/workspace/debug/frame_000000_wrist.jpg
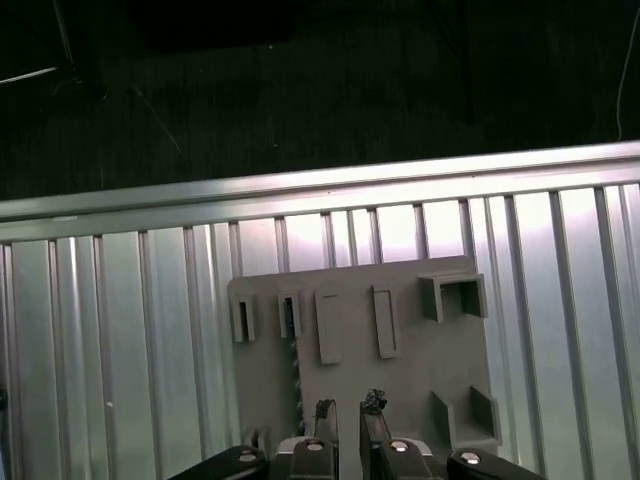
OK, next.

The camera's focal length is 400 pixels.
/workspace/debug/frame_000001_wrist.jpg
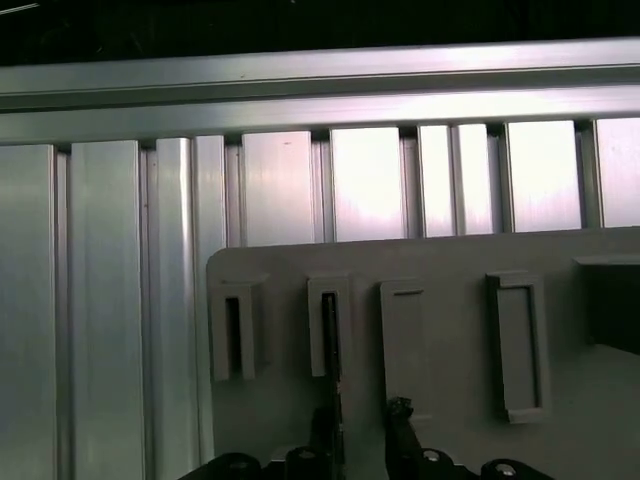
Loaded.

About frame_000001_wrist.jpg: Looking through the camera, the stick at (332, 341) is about 0.158 m away.
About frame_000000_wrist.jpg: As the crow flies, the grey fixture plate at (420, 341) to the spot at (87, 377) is 0.282 m.
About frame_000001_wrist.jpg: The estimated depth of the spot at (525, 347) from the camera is 0.161 m.
